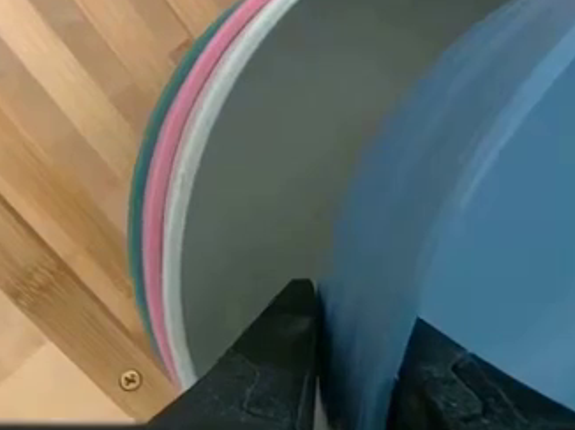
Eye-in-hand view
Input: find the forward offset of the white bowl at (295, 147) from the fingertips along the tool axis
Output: Around 73 mm to go.
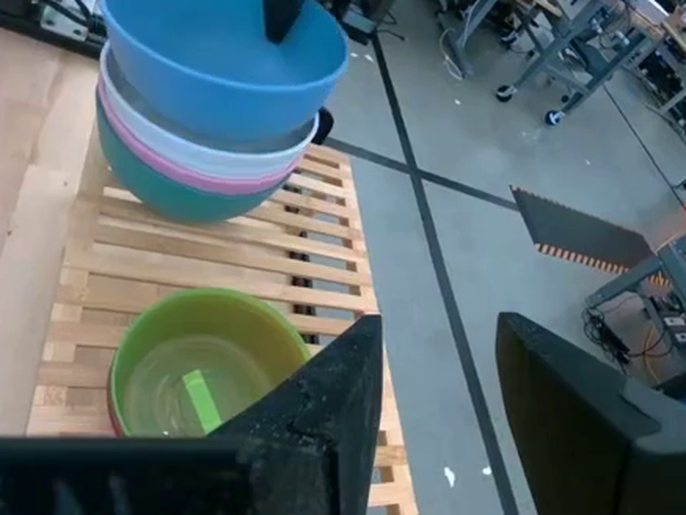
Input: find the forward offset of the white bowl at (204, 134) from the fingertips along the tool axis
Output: Around 211 mm to go.
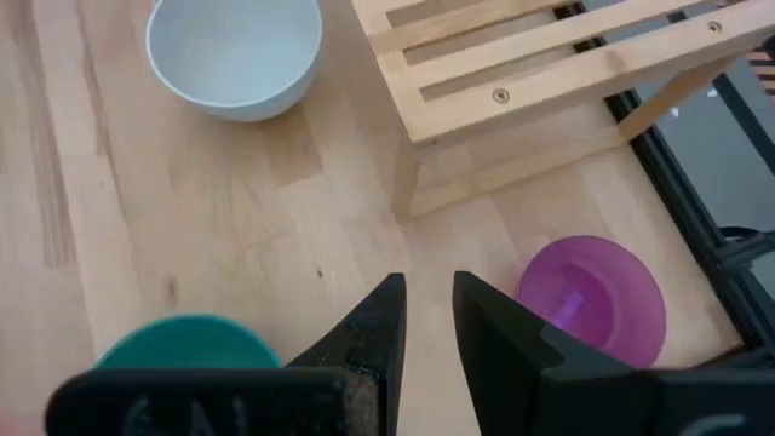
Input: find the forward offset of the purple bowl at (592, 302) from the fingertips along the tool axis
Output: Around 207 mm to go.
